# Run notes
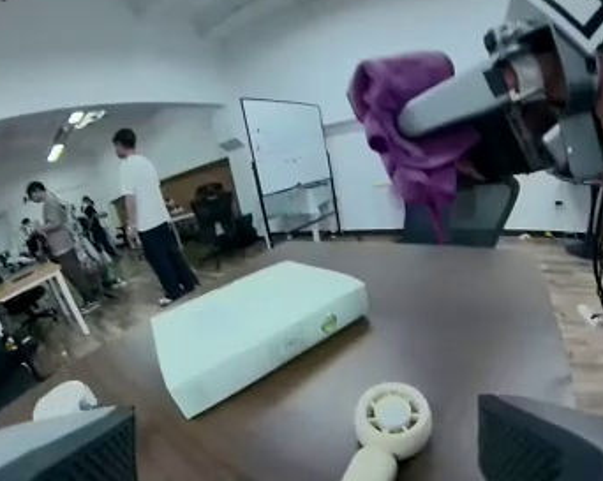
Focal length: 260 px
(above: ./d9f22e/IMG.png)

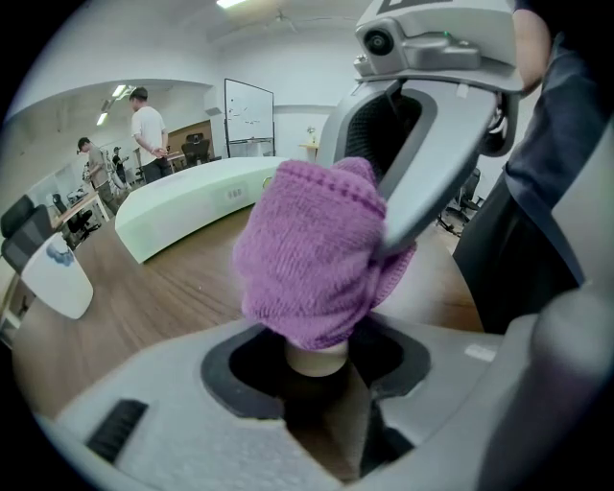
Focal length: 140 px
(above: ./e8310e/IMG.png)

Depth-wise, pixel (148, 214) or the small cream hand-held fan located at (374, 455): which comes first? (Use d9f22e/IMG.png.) the small cream hand-held fan located at (374, 455)
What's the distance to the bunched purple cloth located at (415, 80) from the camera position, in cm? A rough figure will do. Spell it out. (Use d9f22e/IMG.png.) seventeen centimetres
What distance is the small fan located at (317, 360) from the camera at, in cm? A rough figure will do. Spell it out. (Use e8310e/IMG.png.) five centimetres
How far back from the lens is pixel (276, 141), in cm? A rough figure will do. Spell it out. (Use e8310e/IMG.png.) two hundred sixty-seven centimetres
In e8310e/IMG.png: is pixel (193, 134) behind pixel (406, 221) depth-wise yes
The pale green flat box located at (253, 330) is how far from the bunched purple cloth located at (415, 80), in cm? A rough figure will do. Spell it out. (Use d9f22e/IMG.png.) thirty-three centimetres
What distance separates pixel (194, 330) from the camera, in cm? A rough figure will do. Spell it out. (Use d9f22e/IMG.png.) thirty-eight centimetres
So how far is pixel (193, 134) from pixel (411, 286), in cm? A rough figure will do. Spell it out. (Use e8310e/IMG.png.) three hundred twenty-six centimetres
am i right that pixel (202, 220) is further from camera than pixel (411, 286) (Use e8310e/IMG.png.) yes
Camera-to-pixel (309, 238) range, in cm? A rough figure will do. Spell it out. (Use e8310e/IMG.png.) five centimetres
